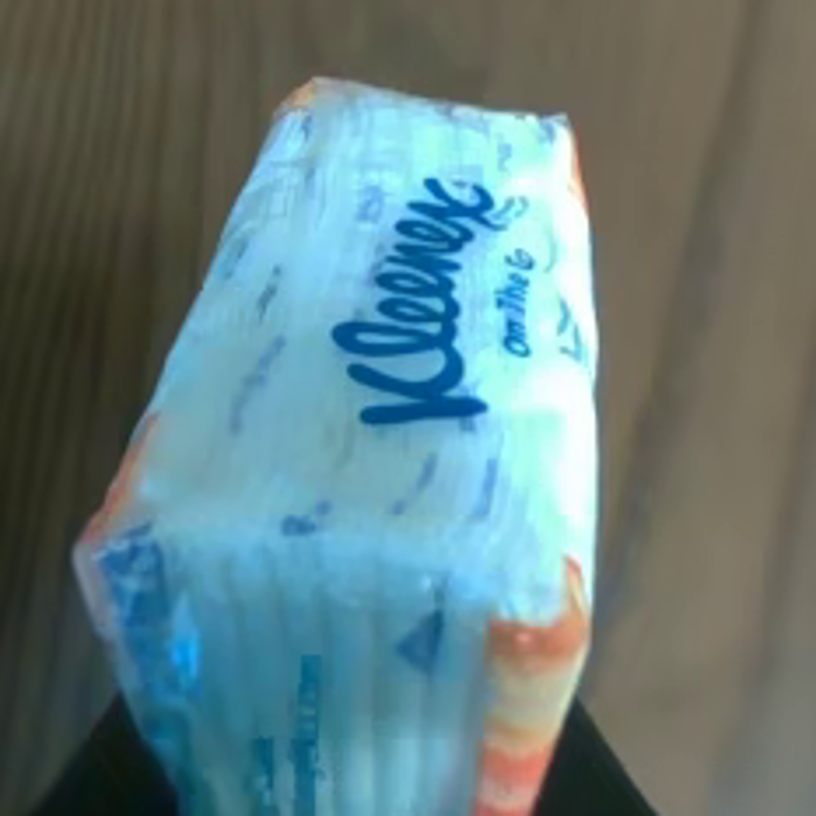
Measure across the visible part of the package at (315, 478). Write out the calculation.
Physical span ≈ 2.7 cm
Opposite edges: (117, 478), (597, 478)
Span in pixels = 597 - 117 = 480 px
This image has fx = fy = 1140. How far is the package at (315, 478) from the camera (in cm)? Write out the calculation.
Depth = focal length × physical span / span in pixels = 1140 × 2.7 / 480 = 6.4 cm
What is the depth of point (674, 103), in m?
0.210
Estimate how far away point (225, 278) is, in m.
0.074
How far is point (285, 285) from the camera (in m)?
0.073
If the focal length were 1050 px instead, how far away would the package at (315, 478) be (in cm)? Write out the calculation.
Depth = focal length × physical span / span in pixels = 1050 × 2.7 / 480 = 5.9 cm
